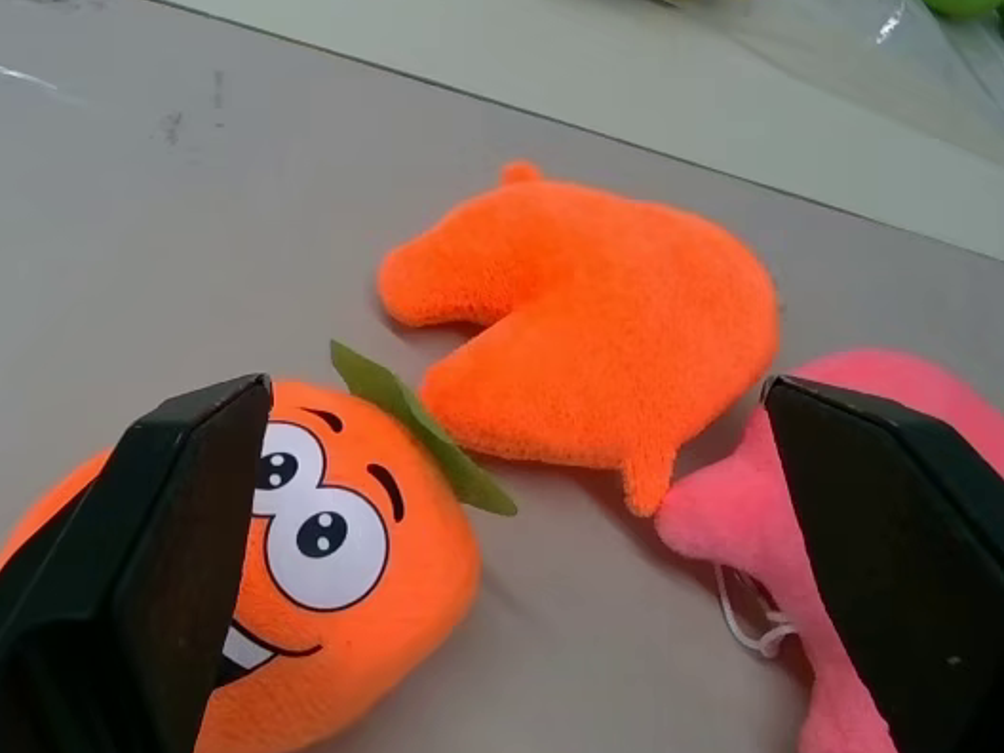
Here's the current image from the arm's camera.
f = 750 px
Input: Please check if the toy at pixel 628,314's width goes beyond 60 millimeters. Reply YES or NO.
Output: YES
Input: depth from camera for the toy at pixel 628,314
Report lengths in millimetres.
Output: Approximately 194 millimeters.
